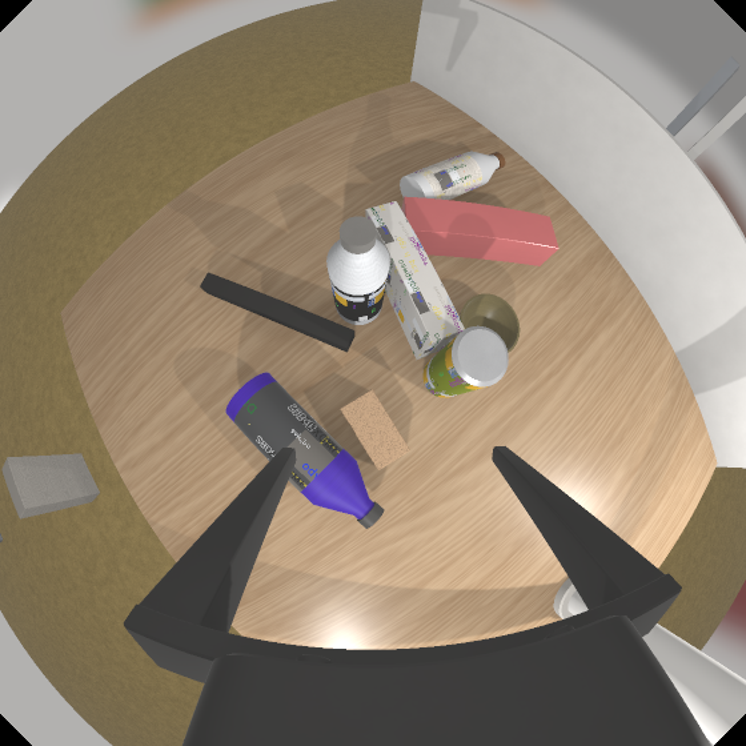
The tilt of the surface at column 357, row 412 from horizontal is 0 deg.
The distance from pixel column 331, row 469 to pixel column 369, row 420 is 7.1 centimeters.
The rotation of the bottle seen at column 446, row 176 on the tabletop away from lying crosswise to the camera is 35 deg.
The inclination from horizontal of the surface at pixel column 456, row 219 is 0 deg.
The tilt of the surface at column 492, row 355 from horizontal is 0 deg.
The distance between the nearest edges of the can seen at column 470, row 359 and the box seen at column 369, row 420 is 5.9 centimeters.
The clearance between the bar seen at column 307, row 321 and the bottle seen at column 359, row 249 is 1.2 centimeters.
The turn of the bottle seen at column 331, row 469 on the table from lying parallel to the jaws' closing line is 44 deg.
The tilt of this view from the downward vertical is 9 deg.
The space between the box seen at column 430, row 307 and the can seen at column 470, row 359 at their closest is 0.5 centimeters.
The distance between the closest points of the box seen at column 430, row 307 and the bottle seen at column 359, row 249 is 0.8 centimeters.
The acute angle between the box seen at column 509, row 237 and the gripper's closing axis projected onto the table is 1 deg.
